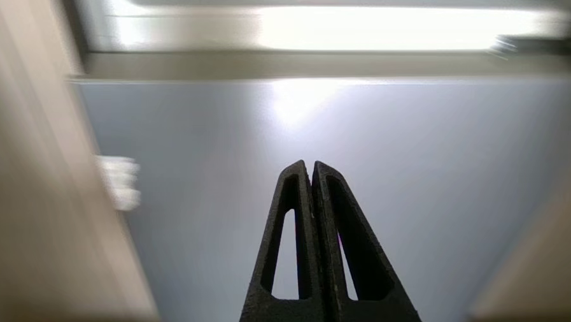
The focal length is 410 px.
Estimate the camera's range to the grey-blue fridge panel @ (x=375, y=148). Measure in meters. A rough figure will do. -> about 0.52 m
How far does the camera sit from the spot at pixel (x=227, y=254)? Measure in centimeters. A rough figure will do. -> about 61 cm
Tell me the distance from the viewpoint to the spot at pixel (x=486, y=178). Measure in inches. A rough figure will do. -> about 23 in
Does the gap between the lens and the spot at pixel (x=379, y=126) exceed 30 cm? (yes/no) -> yes
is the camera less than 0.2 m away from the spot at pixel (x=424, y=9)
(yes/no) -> no
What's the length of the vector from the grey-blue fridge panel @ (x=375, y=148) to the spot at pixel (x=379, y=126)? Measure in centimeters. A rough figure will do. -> about 3 cm
